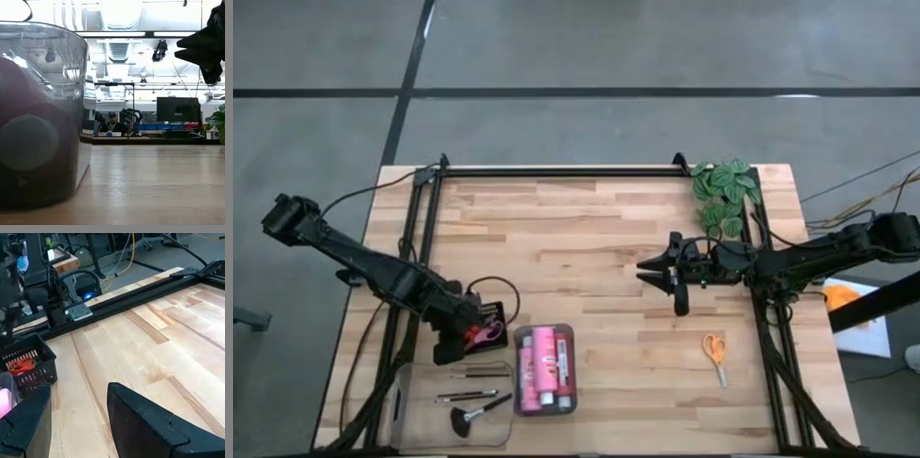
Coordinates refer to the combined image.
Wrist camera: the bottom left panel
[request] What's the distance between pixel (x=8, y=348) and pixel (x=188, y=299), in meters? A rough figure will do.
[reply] About 0.43 meters, straight-line.
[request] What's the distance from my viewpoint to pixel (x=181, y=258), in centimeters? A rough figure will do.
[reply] Roughly 371 centimeters from the viewpoint.
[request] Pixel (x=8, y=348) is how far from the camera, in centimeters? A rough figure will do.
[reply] Depth: 56 centimeters.
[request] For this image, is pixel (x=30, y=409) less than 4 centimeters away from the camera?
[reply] No.
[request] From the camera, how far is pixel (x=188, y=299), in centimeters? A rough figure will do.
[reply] 64 centimeters from the camera.
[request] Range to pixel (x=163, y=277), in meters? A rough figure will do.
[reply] 0.78 meters from the camera.
